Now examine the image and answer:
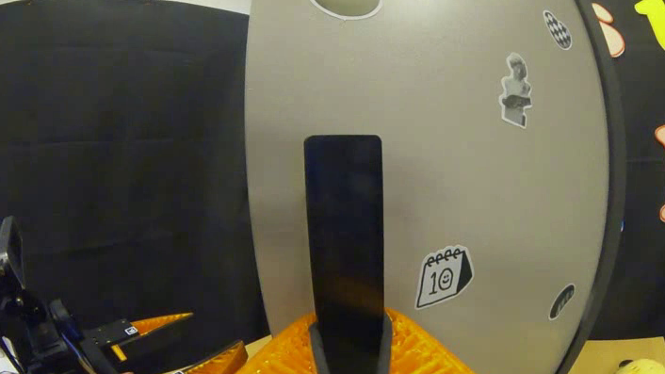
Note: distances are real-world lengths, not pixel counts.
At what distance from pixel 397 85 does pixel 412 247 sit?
0.353 feet

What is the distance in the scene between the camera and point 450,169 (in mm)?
174

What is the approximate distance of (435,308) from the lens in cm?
18.1

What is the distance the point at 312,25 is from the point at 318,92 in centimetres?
4.6

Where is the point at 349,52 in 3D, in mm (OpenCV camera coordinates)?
(8, -84, 150)

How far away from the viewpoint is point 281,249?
145 millimetres

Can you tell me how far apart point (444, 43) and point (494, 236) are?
0.157 metres

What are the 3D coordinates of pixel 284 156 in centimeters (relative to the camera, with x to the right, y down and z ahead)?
(-2.3, -1.6, 14.3)

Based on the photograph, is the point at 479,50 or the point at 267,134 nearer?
the point at 267,134

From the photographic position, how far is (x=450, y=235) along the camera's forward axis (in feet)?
0.586

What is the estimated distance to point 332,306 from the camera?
12.0 centimetres

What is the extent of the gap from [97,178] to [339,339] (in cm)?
61.3

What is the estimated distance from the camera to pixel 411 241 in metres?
0.170

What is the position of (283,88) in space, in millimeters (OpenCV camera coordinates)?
(-25, -56, 142)

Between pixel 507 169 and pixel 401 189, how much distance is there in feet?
0.297

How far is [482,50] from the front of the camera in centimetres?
17.7

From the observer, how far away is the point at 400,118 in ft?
0.530

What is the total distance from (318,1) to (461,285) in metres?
0.227

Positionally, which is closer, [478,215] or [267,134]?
[267,134]

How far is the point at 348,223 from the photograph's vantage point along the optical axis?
0.118 meters
